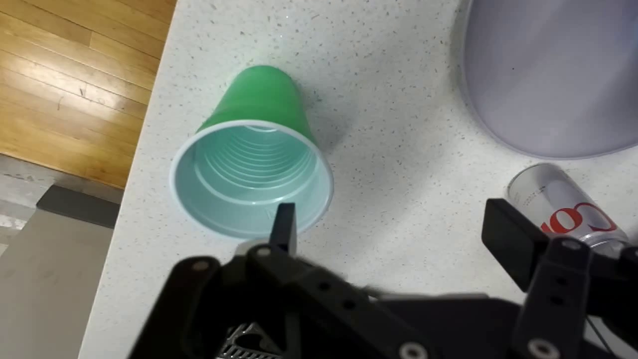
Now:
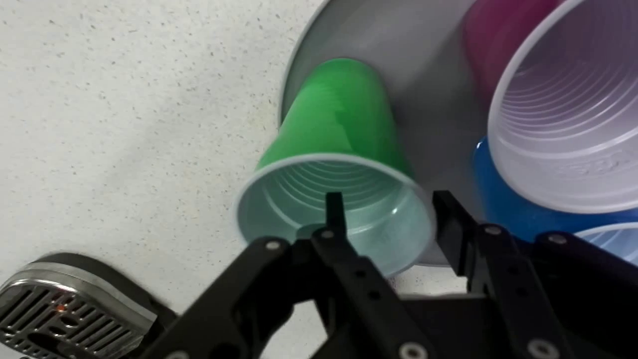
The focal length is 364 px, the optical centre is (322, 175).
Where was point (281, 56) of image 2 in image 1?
out of view
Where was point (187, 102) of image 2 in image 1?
[364, 69]
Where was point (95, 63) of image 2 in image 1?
[281, 59]
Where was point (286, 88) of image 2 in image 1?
[469, 19]
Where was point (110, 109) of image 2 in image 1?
hidden
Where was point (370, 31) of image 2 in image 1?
out of view
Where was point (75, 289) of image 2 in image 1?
hidden
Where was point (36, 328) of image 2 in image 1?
[243, 330]
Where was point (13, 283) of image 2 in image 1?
hidden
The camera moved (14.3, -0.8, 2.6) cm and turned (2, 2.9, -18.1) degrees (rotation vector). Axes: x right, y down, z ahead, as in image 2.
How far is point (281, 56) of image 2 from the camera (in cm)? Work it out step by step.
Match in image 1: out of view, so can't triangulate
Depth ≈ 24.5 cm
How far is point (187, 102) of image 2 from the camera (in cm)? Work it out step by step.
Match in image 1: (364, 69)
Lens distortion: small
With the camera's turn undone = (364, 69) rotated by (-2, -2.9, 18.1) degrees = (374, 98)
Disparity in x = 374 - 187 = 187 px
Pixels from centre = 374 - 322 = 52 px
Depth = (focal length · move right - pixels from centre · move ahead) / disparity = (364 · 14.3 - 52 · 2.6) / 187 = (5205.2 - 135.2) / 187 = 5070 / 187 = 27.1 cm
